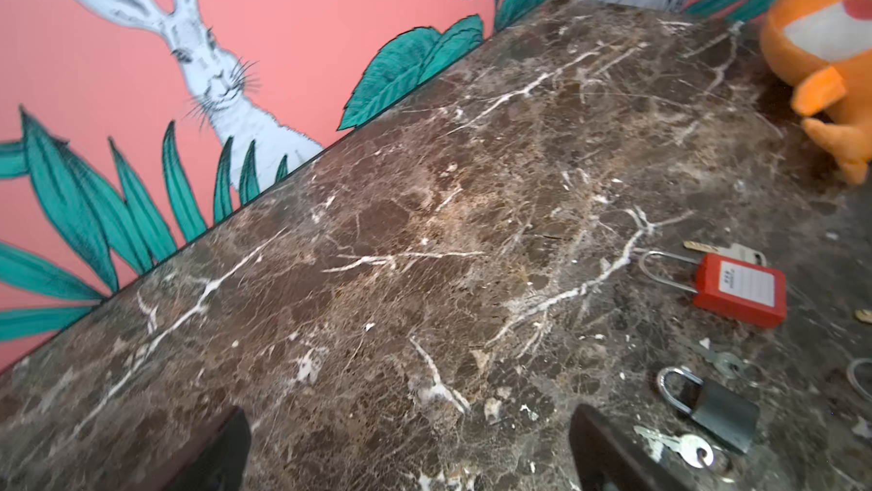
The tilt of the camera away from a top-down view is 37 degrees.
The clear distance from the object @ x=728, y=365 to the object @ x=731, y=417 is 17mm.
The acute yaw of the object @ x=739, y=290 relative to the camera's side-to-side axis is 24 degrees.
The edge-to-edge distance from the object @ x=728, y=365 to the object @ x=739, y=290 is 24mm.
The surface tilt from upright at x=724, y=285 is 88 degrees.
